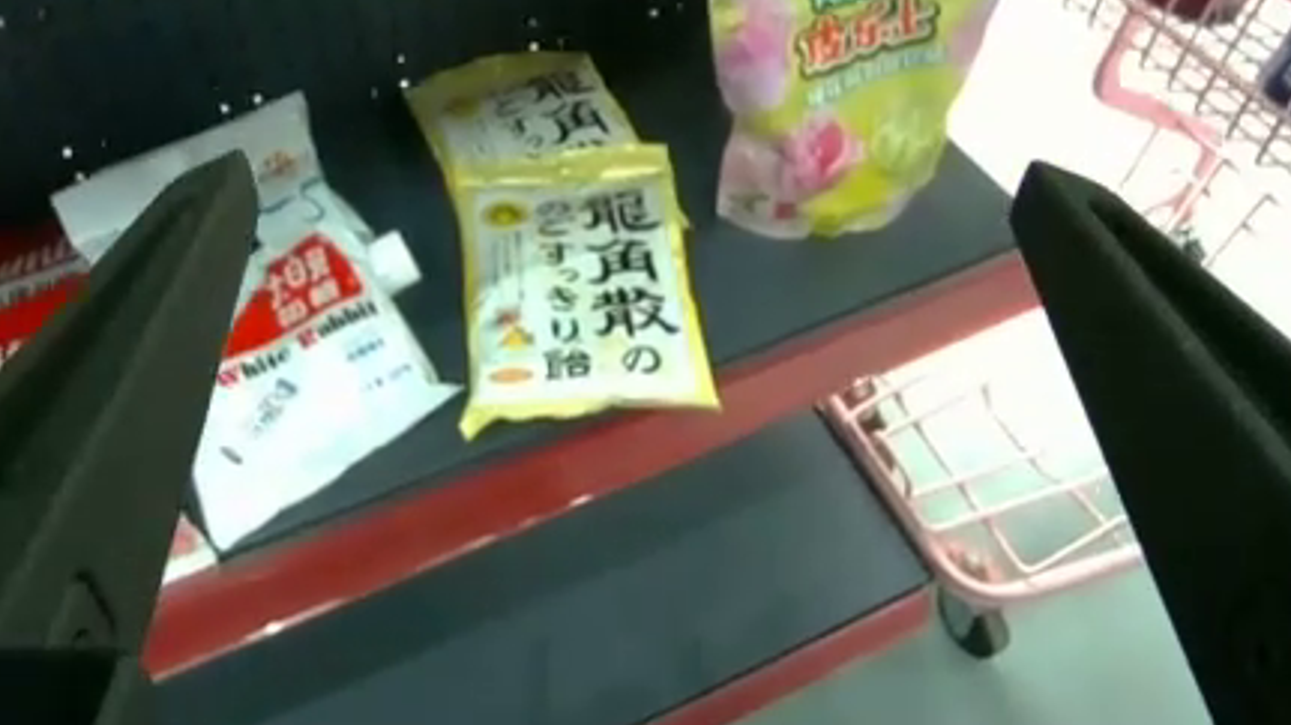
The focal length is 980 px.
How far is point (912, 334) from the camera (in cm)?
58.2
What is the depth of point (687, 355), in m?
0.514
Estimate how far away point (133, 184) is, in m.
0.538
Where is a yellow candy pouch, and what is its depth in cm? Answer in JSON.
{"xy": [579, 313], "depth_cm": 53.0}
